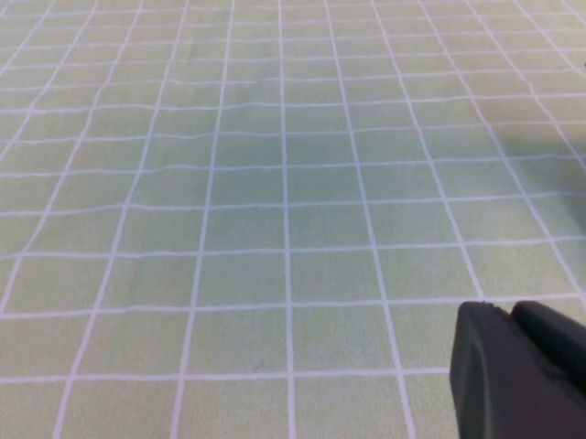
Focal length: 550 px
(1) Estimate the camera's range to pixel (267, 233). Answer in cm. A rough figure will do.
Solution: 33 cm.
(2) From the camera's point of view, how much farther is pixel (135, 26) than pixel (580, 83) in cm? A rough figure will do.
Solution: 12 cm.
(3) Compute the depth of pixel (352, 204) in camera coordinates. Answer in cm. A rough figure will do.
Solution: 34 cm.
(4) How far away does pixel (319, 59) sit from the point where this was shot in cm? A rough figure will do.
Solution: 50 cm.
(5) Say which is more distant from the camera: pixel (414, 283) or pixel (511, 380).
Solution: Pixel (414, 283).
(6) Please give distance of pixel (267, 233) from pixel (580, 83). Answer in cm. A rough figure will do.
Solution: 30 cm.
